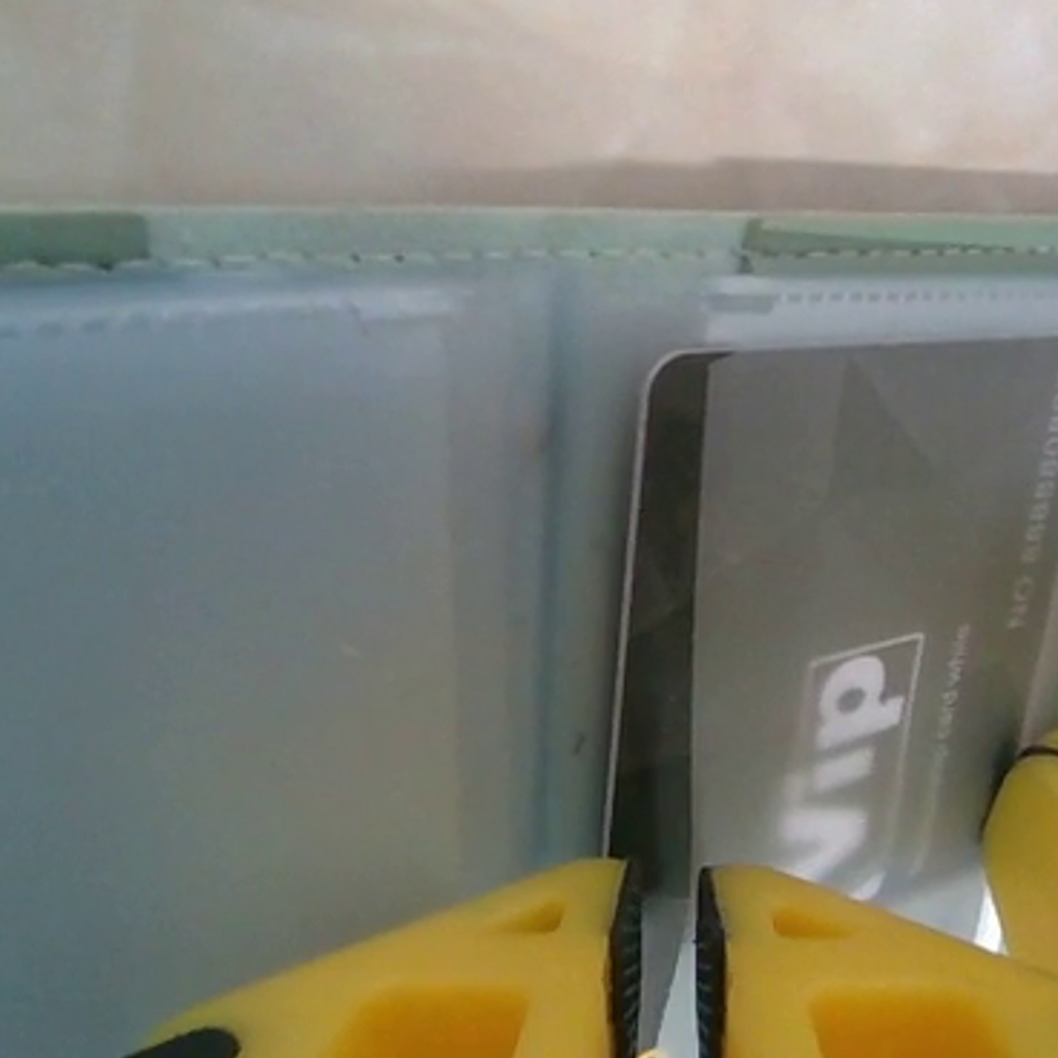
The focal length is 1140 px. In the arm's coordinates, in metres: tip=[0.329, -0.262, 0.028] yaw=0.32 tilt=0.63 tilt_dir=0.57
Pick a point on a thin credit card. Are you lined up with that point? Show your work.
Thin credit card: at (849, 530)
Going straight down, the gripper lands at: (640, 887)
Offset right in the image ≈ 0.022 m
Offset up in the image ≈ 0.028 m
Image right, in the arm's axes = (cos(yaw), sin(yaw)) = (cos(0.32), sin(0.32)) = (0.949, 0.315)
Image up, in the arm's axes = (-sin(yaw), cos(yaw)) = (-0.315, 0.949)
Move = offset right × image right + offset up × image up = 0.022 × (0.949, 0.315) + 0.028 × (-0.315, 0.949) = (0.012, 0.034) m
Goal = tip + move = (0.329, -0.262) + (0.012, 0.034) = (0.341, -0.228) m
Distance to move = √(0.012² + 0.034²) = 0.036 m
Lined up (within 0.02 m)? 0.036 ≥ 0.02, so no
